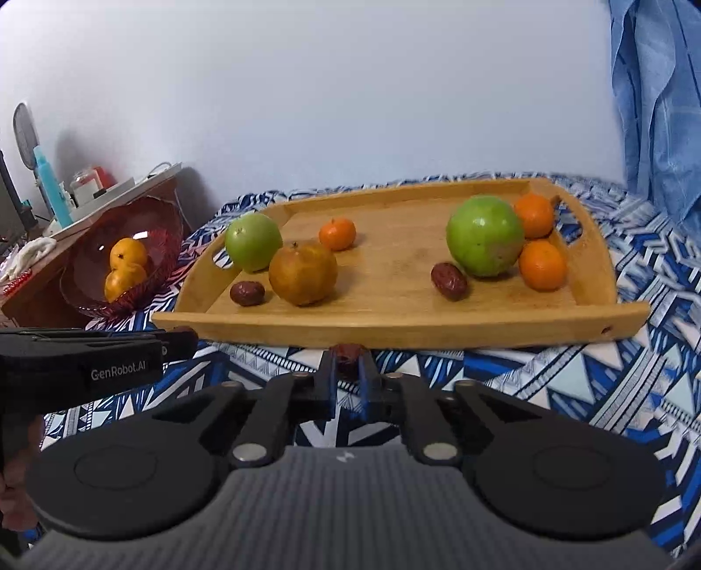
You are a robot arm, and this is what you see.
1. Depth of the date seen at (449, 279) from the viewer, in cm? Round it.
About 21 cm.
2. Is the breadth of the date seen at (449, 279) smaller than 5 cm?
Yes.
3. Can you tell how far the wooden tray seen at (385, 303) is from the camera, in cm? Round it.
About 23 cm.
